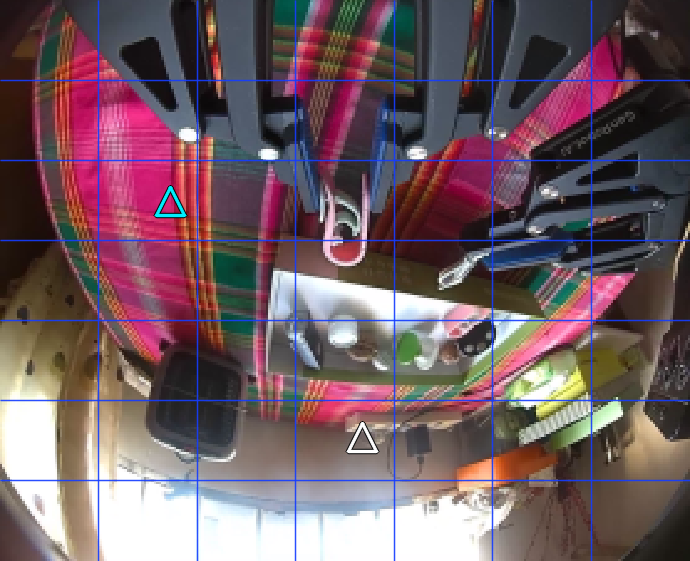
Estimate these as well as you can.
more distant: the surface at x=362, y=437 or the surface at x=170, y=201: surface at x=362, y=437
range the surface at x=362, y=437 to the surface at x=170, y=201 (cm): 57
